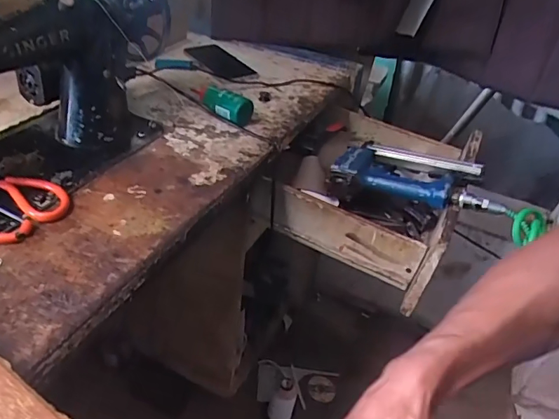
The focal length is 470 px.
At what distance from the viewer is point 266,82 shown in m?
0.841

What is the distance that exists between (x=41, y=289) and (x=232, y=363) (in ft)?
2.196

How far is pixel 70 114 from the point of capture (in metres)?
0.596

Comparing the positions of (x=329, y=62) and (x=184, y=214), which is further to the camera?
(x=329, y=62)

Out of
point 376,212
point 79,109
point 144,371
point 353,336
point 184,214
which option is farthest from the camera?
point 353,336

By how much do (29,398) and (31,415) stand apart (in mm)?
12

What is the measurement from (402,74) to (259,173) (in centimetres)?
116.7

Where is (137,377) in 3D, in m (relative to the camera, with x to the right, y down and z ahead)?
(-0.335, 0.395, 1.079)

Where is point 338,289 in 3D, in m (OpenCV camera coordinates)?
(0.174, 0.237, 1.401)

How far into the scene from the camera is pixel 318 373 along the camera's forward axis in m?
1.198

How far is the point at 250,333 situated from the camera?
1079mm

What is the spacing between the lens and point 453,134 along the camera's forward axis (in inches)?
62.76

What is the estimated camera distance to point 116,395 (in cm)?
103.1

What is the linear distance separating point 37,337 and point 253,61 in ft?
2.149

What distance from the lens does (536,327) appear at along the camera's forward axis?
14.26 inches

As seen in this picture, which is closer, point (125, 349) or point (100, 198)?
point (100, 198)

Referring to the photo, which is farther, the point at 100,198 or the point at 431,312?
the point at 431,312

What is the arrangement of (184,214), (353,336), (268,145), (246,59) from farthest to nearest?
(353,336), (246,59), (268,145), (184,214)

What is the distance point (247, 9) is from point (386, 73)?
0.838m

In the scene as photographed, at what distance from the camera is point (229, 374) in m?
1.037

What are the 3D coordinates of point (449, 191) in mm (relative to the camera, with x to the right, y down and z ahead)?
(236, -25, 666)

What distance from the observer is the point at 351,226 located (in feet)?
2.264

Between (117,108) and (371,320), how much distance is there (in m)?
1.012
